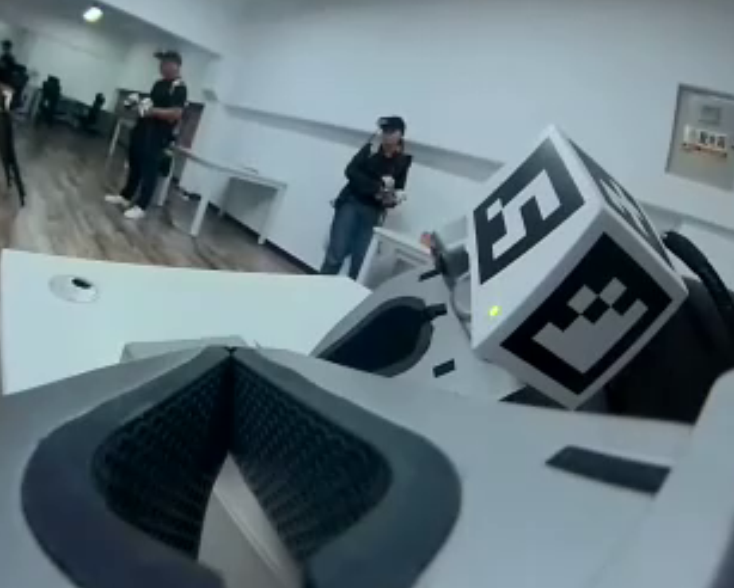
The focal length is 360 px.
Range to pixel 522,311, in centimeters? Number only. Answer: 13
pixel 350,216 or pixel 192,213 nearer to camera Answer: pixel 350,216
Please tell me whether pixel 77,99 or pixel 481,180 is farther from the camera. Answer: pixel 77,99
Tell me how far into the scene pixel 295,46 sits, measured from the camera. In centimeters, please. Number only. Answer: 331
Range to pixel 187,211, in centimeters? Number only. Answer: 374
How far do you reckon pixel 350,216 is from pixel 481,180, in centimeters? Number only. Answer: 100
